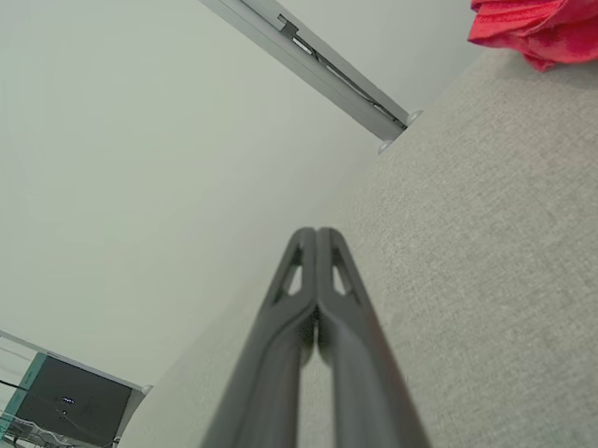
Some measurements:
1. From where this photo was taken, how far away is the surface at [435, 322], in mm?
approx. 225 mm
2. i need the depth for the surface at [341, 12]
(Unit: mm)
approx. 608 mm
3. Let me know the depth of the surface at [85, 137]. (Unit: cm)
approx. 76.6 cm
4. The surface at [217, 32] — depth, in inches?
approx. 25.2 in
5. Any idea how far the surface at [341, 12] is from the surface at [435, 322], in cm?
approx. 52.9 cm
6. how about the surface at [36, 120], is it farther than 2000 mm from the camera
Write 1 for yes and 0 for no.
0
